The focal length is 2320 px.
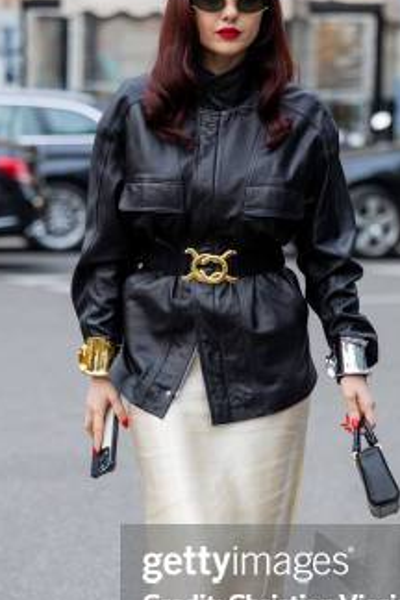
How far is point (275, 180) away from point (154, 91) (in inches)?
11.4

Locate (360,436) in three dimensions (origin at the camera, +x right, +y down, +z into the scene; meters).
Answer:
(0.32, 0.27, 4.58)

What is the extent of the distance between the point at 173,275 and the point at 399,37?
26.9 meters

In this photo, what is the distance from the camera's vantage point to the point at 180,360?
14.8 ft

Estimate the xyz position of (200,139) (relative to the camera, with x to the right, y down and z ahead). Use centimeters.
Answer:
(0, -31, 449)

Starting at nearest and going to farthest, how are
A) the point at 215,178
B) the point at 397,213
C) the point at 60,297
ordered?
the point at 215,178
the point at 60,297
the point at 397,213

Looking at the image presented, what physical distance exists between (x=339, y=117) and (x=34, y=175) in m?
11.7

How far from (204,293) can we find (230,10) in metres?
0.54

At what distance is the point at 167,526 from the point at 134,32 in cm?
2641

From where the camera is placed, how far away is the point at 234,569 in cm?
452

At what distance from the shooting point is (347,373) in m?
4.60

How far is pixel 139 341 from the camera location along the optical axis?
4579 millimetres

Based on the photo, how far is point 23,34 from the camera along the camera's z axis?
3114 centimetres

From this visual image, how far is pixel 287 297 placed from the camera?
4.57 metres

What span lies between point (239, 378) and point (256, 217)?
12.3 inches

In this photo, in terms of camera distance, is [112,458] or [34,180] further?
[34,180]

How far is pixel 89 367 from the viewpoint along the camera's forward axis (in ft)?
15.1

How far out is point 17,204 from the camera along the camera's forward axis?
18.8 meters

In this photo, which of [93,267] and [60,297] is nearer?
[93,267]

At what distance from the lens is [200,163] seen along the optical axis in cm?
447

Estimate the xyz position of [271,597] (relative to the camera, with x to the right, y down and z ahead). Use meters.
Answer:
(0.14, 0.60, 4.63)

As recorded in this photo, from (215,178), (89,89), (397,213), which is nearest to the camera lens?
(215,178)

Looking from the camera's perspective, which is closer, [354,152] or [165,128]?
[165,128]
